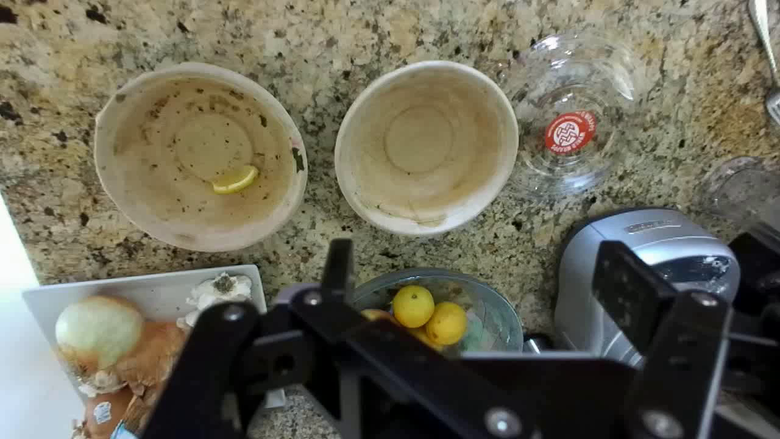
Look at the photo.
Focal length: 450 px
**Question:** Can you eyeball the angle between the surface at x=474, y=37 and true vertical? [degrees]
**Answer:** 90

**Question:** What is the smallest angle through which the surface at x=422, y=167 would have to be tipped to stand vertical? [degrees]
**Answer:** 88

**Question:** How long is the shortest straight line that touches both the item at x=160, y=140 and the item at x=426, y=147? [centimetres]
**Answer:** 3

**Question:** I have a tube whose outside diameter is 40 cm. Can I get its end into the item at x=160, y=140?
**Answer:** no

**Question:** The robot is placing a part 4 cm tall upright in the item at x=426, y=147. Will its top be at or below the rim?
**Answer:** yes

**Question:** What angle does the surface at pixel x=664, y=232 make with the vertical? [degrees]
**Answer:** 3

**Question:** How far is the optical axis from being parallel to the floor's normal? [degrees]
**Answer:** 30

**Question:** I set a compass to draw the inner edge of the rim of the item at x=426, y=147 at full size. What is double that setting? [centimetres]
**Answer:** 19

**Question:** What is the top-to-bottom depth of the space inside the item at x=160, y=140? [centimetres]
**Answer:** 6

